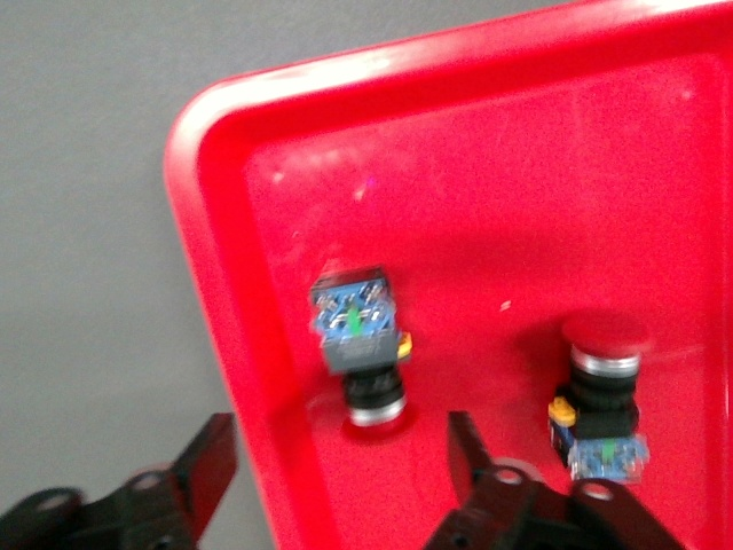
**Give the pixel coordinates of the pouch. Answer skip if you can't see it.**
skip

